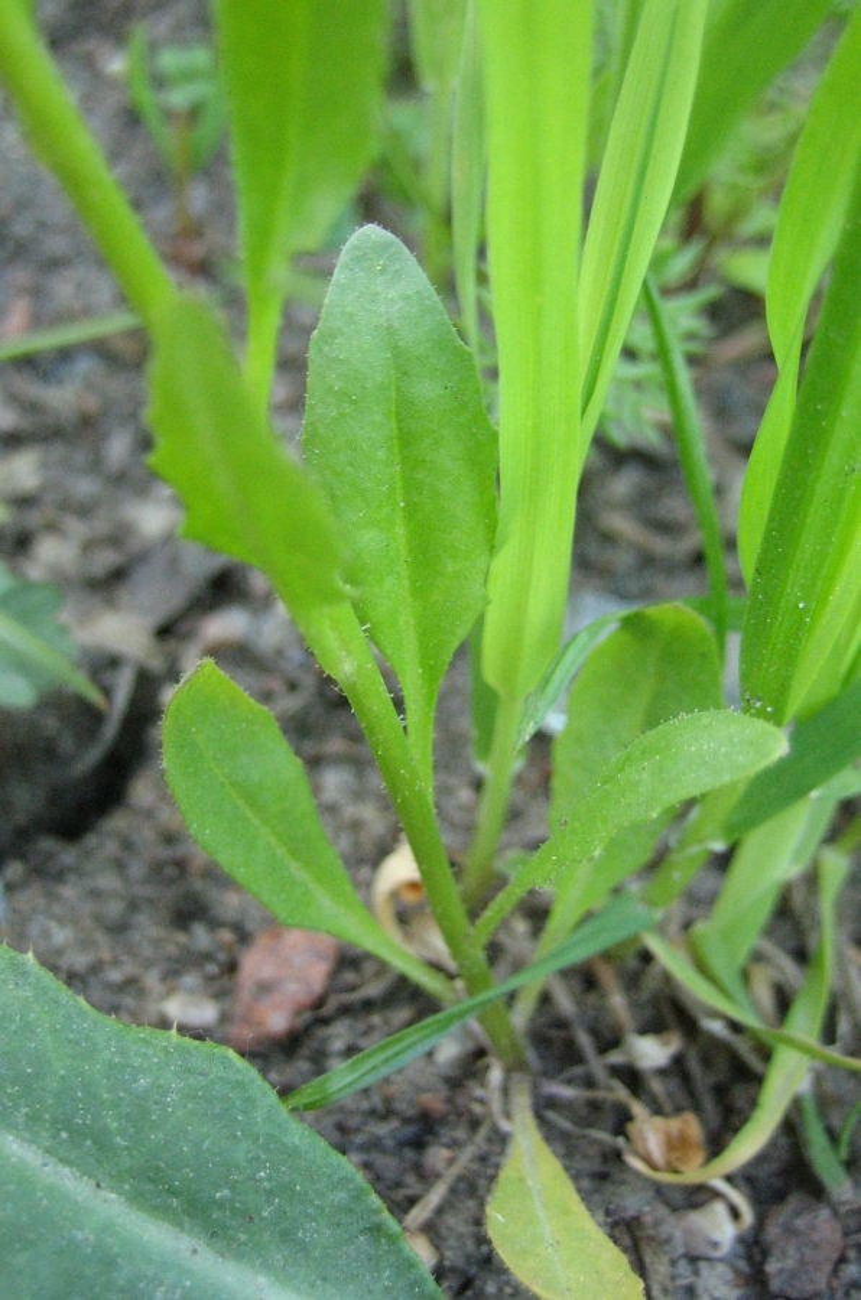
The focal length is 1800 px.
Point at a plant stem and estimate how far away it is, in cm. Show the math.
Location: (410, 812)
Endpoints: (332, 613), (515, 1068)
Span in pixels = sqrt((515 - 332)^2 + (1068 - 613)^2) = 490 px
Real span: about 2.4 cm
Distance from the camera = focal length * real span / span in pixels = 1800 * 2.4 / 490 = 8.8 cm
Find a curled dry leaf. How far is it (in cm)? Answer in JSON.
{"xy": [408, 909], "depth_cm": 11.4}
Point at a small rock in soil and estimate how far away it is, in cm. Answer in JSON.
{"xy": [279, 984], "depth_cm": 11.0}
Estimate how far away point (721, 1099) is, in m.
0.106
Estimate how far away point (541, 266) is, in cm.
8.0
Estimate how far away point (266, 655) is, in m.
0.134
